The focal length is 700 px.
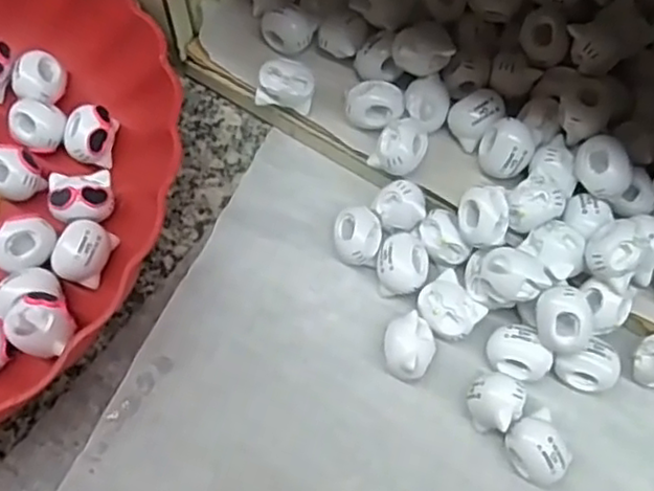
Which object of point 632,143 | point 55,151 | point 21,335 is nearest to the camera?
point 21,335

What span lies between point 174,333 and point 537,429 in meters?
0.150

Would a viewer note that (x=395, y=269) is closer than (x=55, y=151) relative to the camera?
Yes

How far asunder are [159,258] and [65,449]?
3.37 inches

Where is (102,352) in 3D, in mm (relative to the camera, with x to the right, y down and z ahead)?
(-93, 44, 295)

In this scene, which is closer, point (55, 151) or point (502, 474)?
point (502, 474)

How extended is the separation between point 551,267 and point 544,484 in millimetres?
82

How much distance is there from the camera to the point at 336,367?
288mm

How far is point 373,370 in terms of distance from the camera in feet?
0.946

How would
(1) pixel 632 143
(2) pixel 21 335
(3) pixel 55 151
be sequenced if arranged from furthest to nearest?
(3) pixel 55 151, (1) pixel 632 143, (2) pixel 21 335

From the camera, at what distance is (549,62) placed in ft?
1.000

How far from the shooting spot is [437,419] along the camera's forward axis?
28.0 cm

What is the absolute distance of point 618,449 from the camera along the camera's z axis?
0.276m

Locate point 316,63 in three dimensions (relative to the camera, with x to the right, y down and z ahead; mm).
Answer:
(-5, -87, 334)

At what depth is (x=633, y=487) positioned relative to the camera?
0.888 feet

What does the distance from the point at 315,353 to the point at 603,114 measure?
155 mm

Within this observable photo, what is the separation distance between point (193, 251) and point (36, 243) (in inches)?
2.50

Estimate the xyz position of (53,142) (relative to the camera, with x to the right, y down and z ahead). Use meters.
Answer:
(-0.124, -0.047, 0.321)

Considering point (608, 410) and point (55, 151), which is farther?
point (55, 151)

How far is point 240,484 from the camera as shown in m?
0.267

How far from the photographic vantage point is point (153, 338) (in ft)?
0.954

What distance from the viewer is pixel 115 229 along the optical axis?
12.24 inches

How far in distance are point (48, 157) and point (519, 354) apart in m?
0.227
